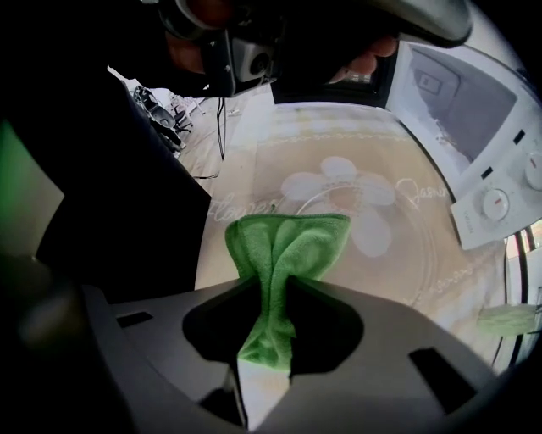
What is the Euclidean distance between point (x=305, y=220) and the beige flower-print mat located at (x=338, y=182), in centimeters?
approx. 11.6 cm
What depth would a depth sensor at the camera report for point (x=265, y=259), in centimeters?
approx. 10.5 cm
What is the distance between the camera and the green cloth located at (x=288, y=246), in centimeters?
approx. 10.8 cm
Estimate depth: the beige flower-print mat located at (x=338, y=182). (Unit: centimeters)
approx. 18.6 cm
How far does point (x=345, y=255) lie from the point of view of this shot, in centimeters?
approx. 14.1 cm
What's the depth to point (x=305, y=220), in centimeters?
approx. 11.5 cm
